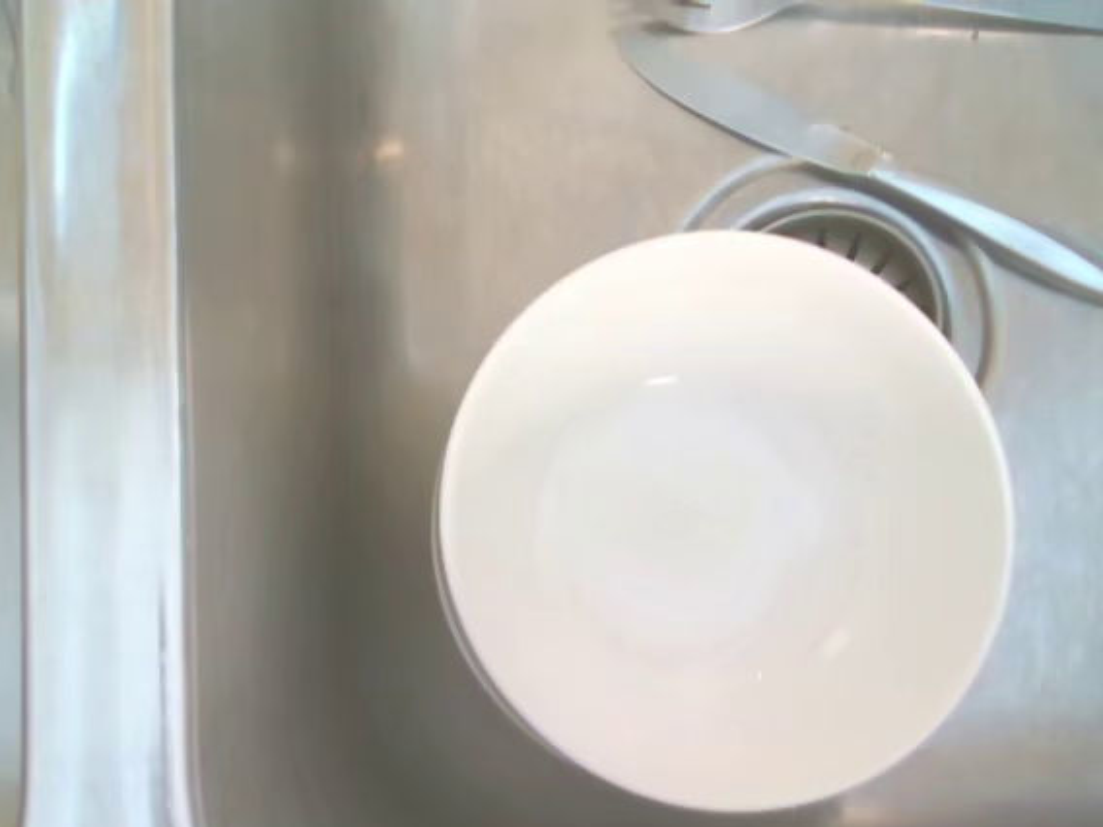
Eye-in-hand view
narrower than 80 millimetres, the white bowl? True or false?
Answer:
false
Where along the depth axis is the knife, counting from the camera (mm)? Number only.
Answer:
416
Estimate the distance from the camera to the white bowl. In mm, please. Number only.
Answer:
339
